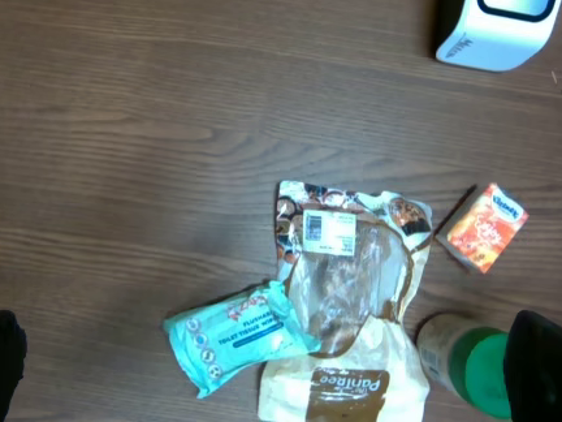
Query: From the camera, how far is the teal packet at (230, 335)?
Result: 37.4 cm
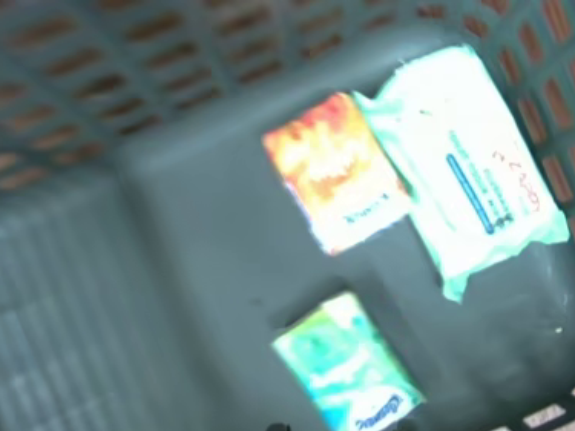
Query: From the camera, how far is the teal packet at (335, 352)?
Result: 27.0 cm
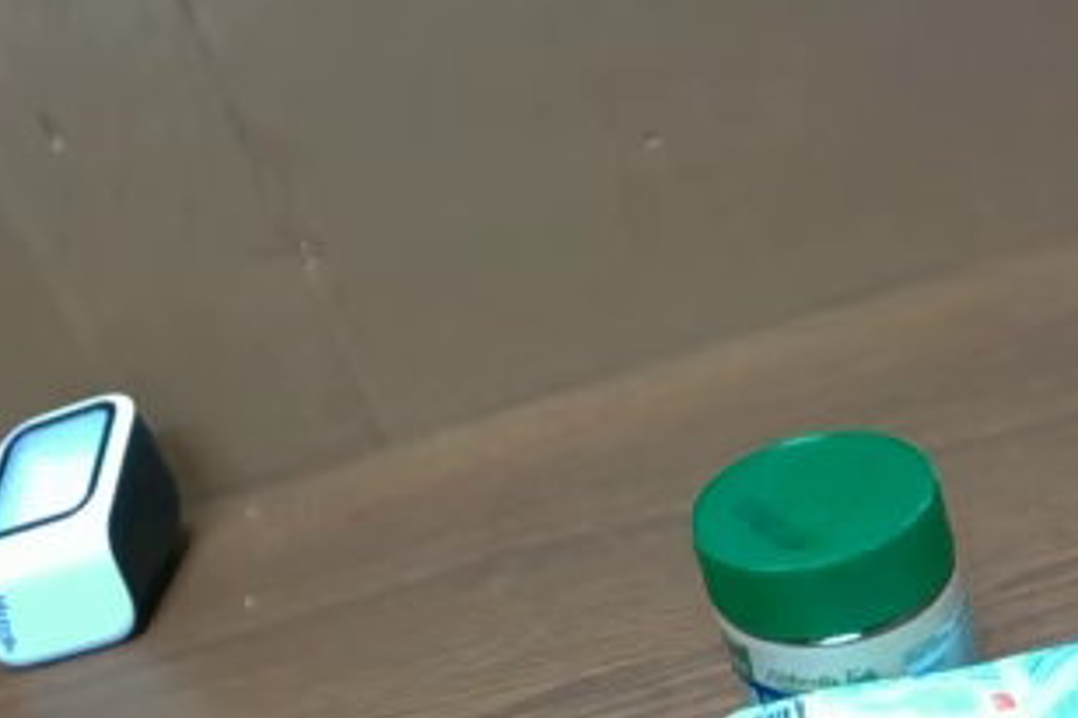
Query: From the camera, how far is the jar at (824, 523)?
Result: 29.1 cm
